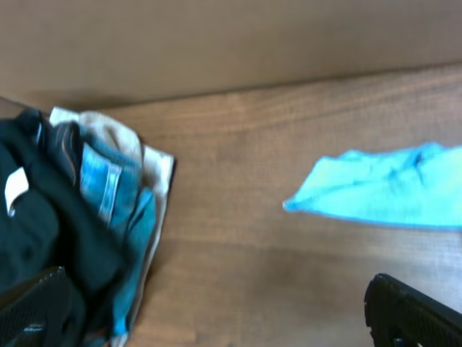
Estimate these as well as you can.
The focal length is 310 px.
how far is the cloth located at 427,186 in front of gripper along the direction its pointing
(in metres) No need to be exact.
Answer:
0.13
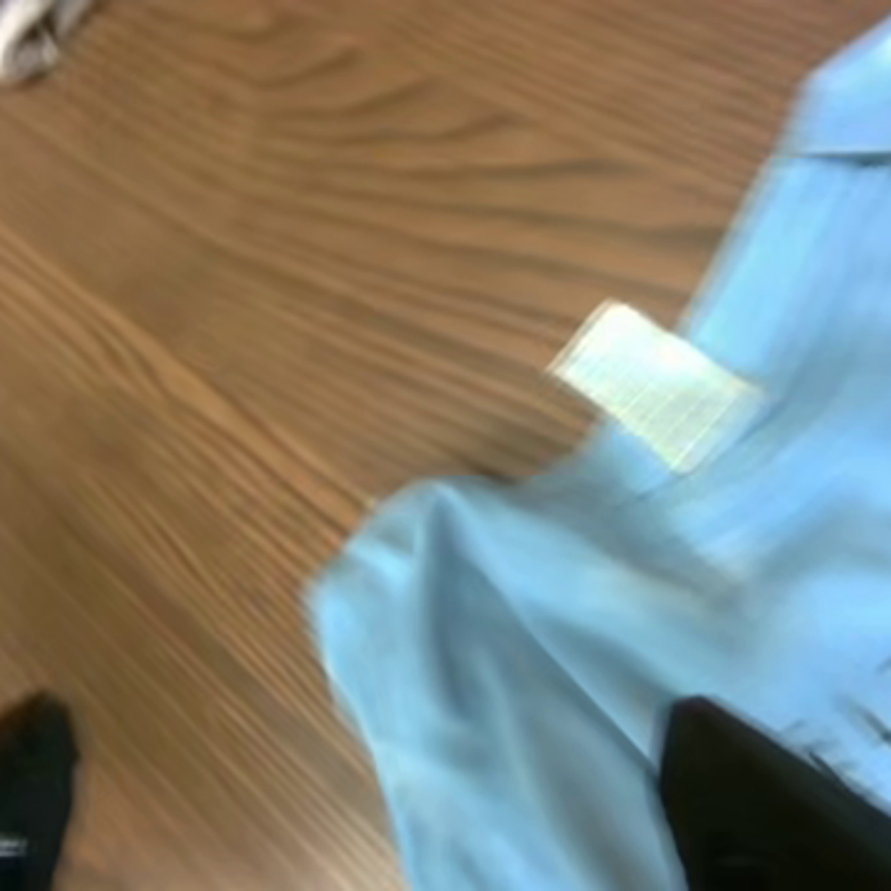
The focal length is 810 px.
how far is the cloth located at 882,582 in front of gripper along the direction its pointing
(in metres) No need to be exact.
Answer:
0.09
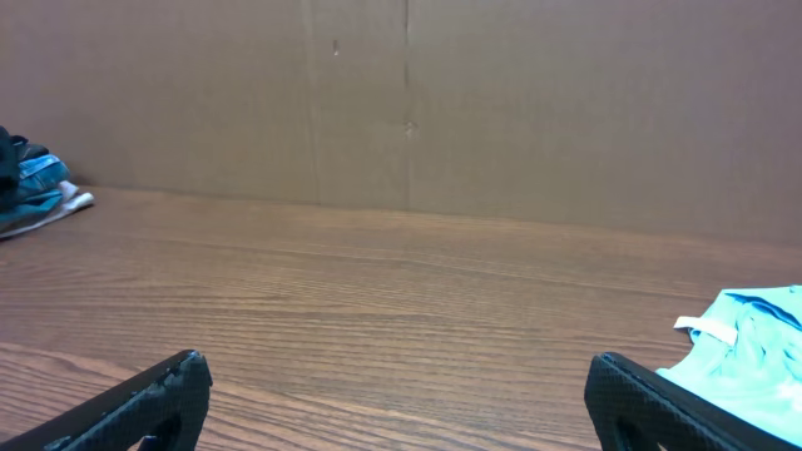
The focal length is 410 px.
how far is the cloth located at 742,375 in front of gripper along the direction its pointing
(in metres) No need to be exact.
Answer:
0.18
